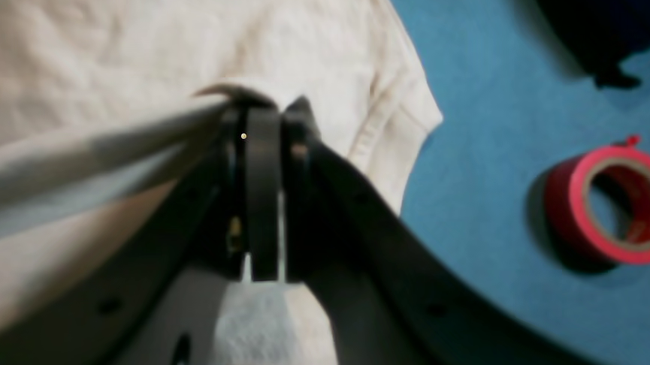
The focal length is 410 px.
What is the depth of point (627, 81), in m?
0.193
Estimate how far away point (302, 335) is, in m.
0.152
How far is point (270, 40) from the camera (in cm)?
17.8
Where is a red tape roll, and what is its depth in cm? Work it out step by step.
Location: (622, 164)
Edges: (592, 150), (634, 264)
Apparent span = √((634 − 592)² + (264 − 150)²) = 121 px
Real span ≈ 4.6 cm
Distance = focal length × real span ÷ apparent span = 410 × 4.6 ÷ 121 = 15.6 cm
